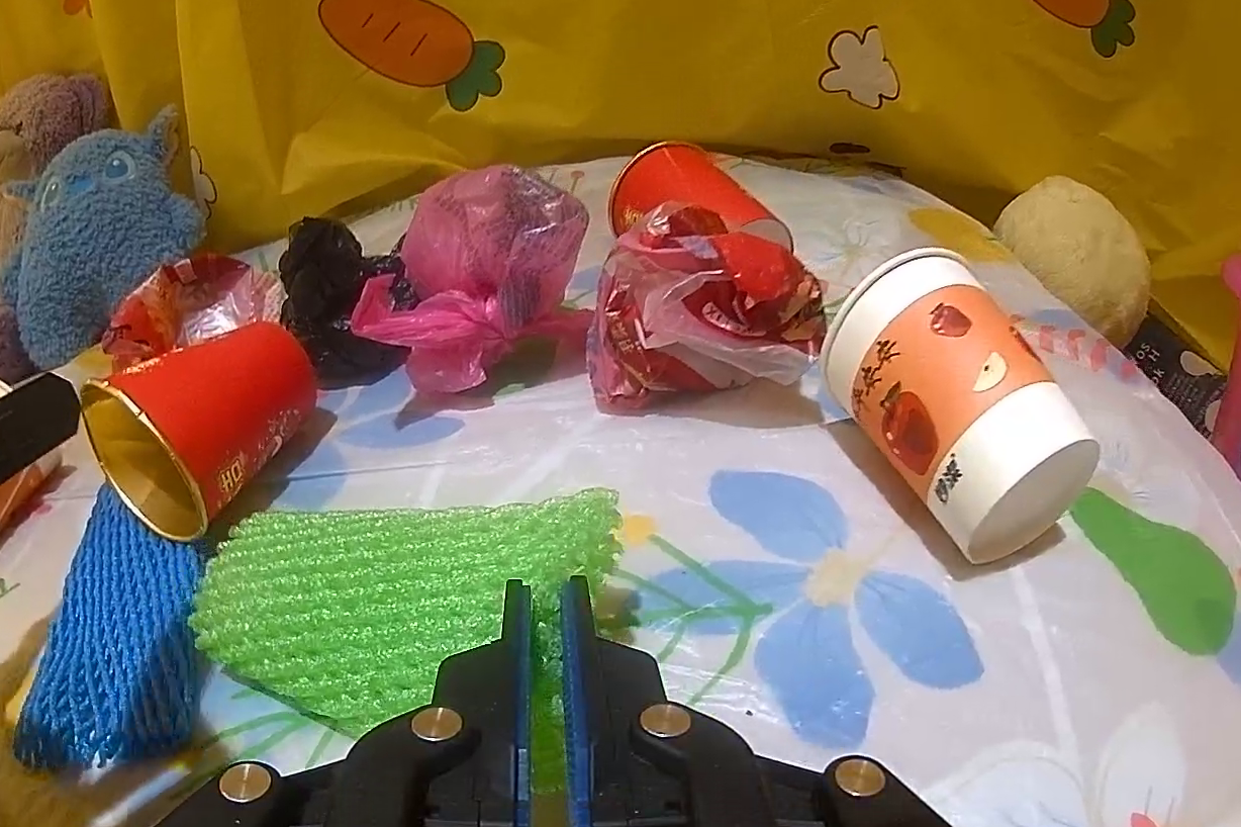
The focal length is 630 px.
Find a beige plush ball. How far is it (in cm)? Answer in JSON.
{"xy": [1044, 216], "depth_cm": 31.6}
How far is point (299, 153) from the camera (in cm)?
42.7
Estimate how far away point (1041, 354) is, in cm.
22.6
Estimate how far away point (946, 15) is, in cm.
31.7
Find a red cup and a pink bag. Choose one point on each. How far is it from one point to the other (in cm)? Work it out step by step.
Red cup: at (180, 426), depth ~ 18.8 cm
Pink bag: at (494, 239), depth ~ 22.9 cm
Gap across the image ~ 12.8 cm
Depth gap = 22.9 - 18.8 = 4.1 cm
Straight-line distance = sqrt(gap across the image**2 + depth gap**2) = sqrt(12.8**2 + 4.1**2) = 13.4 cm
